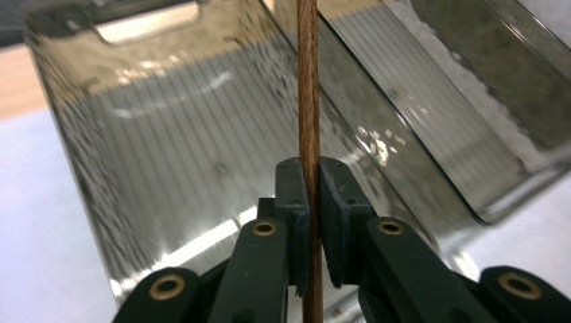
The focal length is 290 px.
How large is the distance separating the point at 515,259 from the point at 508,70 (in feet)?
0.544

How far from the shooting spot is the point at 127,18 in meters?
0.228

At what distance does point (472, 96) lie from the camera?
0.989 ft

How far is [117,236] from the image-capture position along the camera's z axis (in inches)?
6.50

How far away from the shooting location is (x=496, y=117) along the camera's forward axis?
28.8cm

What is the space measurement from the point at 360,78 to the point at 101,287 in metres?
0.230

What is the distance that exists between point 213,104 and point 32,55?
125 mm

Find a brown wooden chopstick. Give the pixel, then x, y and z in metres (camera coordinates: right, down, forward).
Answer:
(307,88), at (0.007, -0.023, 0.091)

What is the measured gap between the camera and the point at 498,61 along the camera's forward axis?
26.5 centimetres

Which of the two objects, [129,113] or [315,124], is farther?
[129,113]

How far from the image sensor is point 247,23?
0.260m

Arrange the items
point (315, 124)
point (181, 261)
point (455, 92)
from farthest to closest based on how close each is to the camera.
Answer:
point (455, 92) → point (181, 261) → point (315, 124)

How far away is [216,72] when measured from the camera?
0.910 ft

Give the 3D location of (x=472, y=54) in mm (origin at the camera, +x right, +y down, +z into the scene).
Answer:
(183, -106, 285)

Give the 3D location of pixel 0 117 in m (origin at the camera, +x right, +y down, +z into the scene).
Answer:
(-0.245, -0.038, 0.250)

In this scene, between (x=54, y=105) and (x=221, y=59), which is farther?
(x=221, y=59)

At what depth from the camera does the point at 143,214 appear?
0.217m

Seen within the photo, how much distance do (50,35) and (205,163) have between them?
0.140 m
